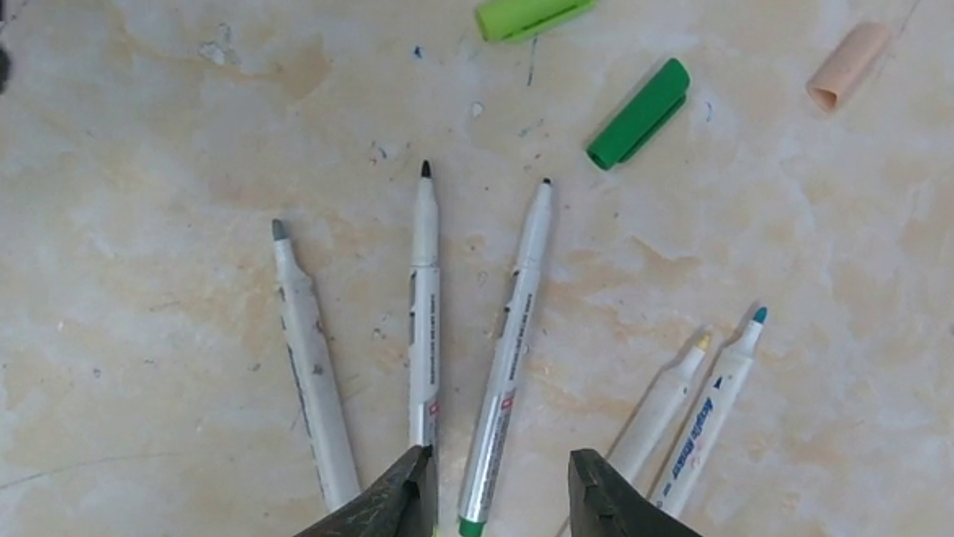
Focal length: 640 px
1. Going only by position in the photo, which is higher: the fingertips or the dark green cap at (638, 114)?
The dark green cap at (638, 114)
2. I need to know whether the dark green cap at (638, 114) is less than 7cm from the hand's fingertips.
No
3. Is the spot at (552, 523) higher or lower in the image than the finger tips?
Lower
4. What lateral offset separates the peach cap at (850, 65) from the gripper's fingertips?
Right: 12.2cm
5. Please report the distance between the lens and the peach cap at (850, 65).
22.6cm
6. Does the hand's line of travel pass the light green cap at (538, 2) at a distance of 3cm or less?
No
